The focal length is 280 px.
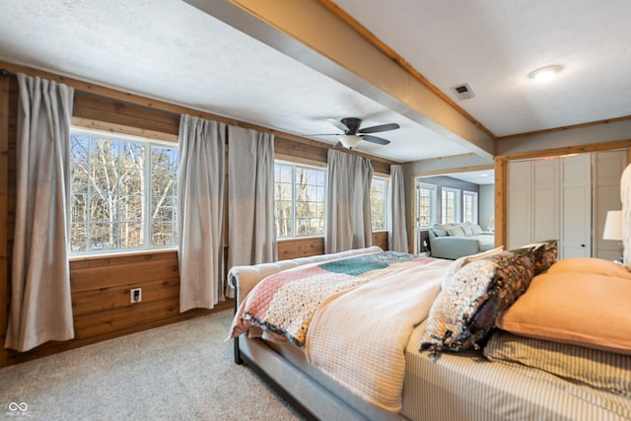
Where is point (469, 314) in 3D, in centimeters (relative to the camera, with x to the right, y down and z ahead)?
(57, 38, 101)

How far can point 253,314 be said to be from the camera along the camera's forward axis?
1806 mm

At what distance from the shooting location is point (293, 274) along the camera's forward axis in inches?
80.3

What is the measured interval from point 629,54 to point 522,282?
220 cm

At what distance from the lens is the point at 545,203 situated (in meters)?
4.02

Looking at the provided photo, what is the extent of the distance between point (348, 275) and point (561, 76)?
250 cm

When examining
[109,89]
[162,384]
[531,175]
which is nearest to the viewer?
[162,384]

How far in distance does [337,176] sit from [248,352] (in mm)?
3338

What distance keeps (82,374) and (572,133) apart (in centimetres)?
593

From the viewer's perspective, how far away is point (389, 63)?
2.05 m

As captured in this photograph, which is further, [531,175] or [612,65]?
[531,175]

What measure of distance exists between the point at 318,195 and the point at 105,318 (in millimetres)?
3274

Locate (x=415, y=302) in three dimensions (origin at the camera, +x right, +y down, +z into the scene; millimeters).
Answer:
(516, 473, 1424)

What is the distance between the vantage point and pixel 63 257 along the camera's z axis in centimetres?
233

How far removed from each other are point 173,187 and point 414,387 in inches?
121

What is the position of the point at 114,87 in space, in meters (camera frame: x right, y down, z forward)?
(-1.91, -1.17, 2.62)

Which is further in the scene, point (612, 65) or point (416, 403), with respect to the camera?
point (612, 65)

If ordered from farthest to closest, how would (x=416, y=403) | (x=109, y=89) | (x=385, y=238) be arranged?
(x=385, y=238)
(x=109, y=89)
(x=416, y=403)

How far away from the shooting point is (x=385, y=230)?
599 cm

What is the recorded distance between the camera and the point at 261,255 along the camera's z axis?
3.68 metres

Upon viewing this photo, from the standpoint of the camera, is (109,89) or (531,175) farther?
(531,175)

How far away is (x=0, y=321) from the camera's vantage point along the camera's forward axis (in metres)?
2.17

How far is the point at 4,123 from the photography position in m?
2.18
